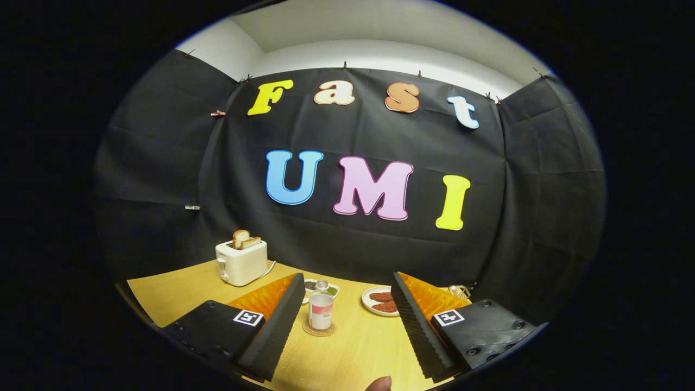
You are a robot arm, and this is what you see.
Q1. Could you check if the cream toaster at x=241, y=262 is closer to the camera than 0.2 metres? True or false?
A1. false

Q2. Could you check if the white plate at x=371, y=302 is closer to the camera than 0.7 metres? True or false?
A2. true

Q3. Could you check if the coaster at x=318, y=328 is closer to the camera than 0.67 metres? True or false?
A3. true

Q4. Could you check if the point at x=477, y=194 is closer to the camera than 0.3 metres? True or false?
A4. false

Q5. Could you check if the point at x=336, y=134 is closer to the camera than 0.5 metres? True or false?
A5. false

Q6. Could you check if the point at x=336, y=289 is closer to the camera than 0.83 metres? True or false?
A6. true

